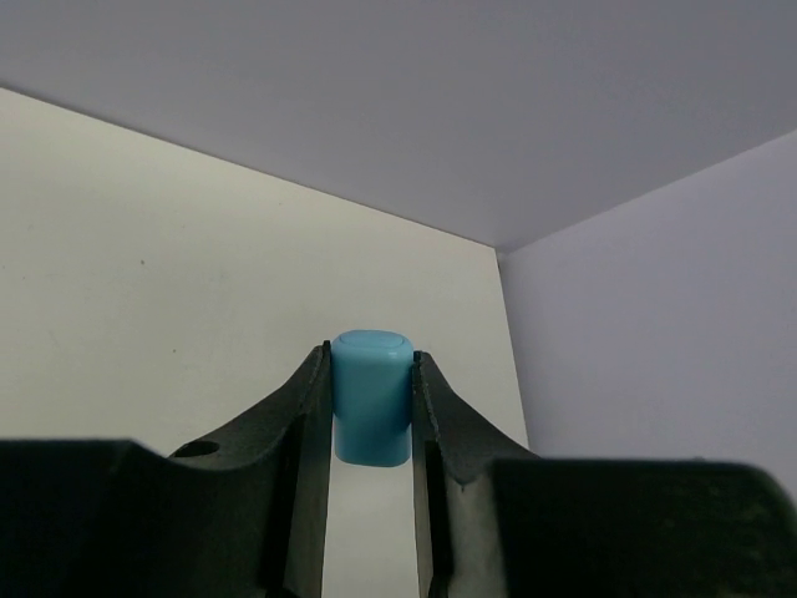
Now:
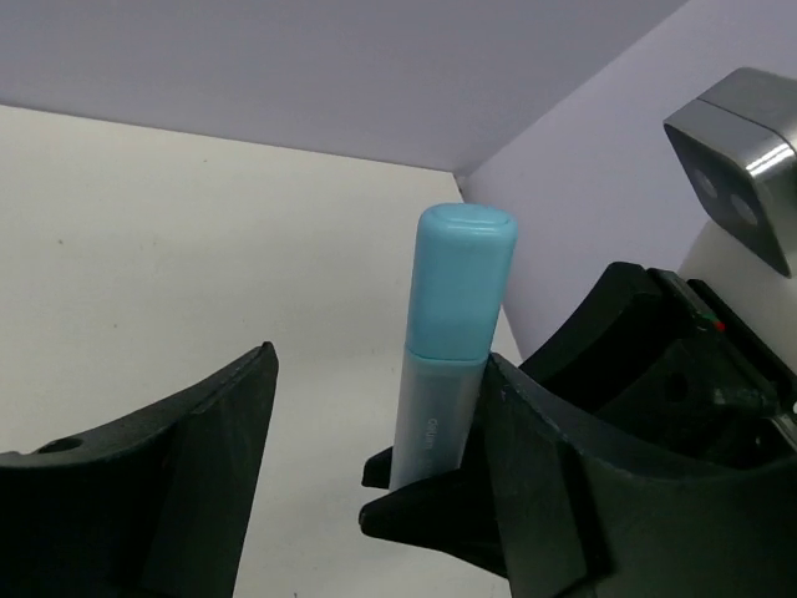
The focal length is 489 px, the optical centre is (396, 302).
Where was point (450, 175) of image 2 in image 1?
[492, 250]
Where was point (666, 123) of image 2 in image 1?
moved
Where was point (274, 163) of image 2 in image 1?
[339, 215]
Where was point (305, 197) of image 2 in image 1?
[360, 252]
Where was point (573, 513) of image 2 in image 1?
on the gripper
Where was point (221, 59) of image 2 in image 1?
[321, 122]
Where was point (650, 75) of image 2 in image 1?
[699, 205]
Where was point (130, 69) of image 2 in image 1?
[239, 116]
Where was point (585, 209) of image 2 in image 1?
[615, 313]
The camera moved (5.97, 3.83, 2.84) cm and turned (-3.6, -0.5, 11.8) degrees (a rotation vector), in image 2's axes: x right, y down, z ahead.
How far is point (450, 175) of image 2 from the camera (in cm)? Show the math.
Match in image 1: (492, 250)
Lens distortion: small
With the camera's turn undone = (492, 250) rotated by (3.6, 0.5, -11.8) degrees = (481, 200)
Parallax in x = 481 − 450 = 31 px
Pixels from centre = 481 − 396 = 85 px
Depth = (focal length × move right − pixels from centre × move ahead) ÷ parallax = (489 × 5.97 − 85 × 2.84) ÷ 31 = (2919.33 − 241.4) ÷ 31 = 2677.93 ÷ 31 = 86.4 cm
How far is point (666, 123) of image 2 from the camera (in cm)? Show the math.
Match in image 1: it moved, so can't triangulate
Estimated depth ≈ 12.9 cm
